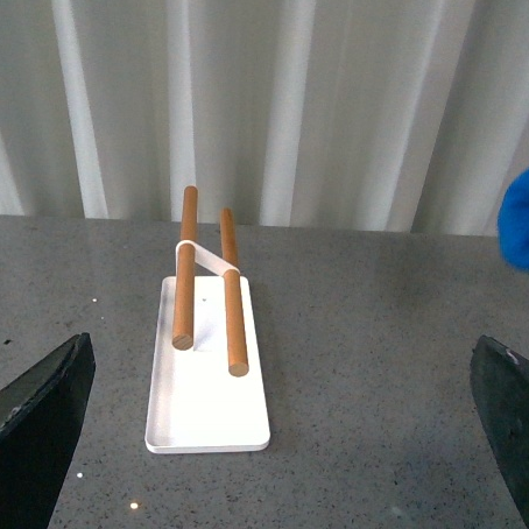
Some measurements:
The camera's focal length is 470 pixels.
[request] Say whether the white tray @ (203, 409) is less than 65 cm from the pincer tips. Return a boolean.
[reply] True
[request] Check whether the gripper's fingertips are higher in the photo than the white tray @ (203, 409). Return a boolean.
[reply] True
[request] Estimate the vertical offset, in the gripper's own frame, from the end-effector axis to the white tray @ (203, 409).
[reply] 25.9 cm down
